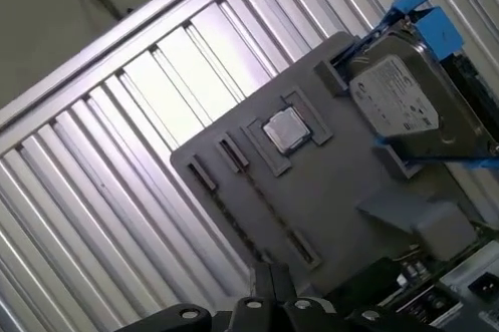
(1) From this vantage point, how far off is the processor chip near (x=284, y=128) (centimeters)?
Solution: 35.9
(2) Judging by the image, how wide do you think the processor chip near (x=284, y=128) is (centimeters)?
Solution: 3.3
